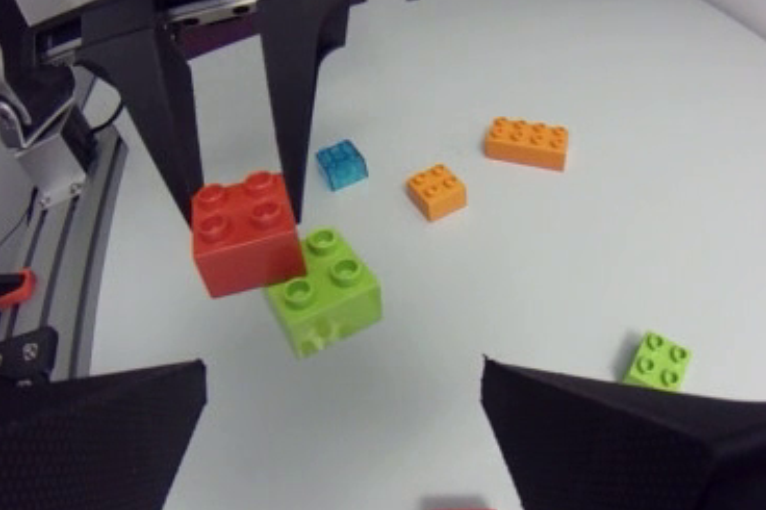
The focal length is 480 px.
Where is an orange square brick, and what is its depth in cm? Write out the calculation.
Pixel: (433, 190)
Opposite edges: (412, 202), (462, 181)
Size in pixels = √((462 − 412)² + (202 − 181)²) = 54 px
Actual size ≈ 3.8 cm
Depth = focal length × actual size ÷ size in pixels = 480 × 3.8 ÷ 54 = 33.8 cm
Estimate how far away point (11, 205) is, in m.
1.149
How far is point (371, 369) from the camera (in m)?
0.268
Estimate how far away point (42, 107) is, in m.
0.360
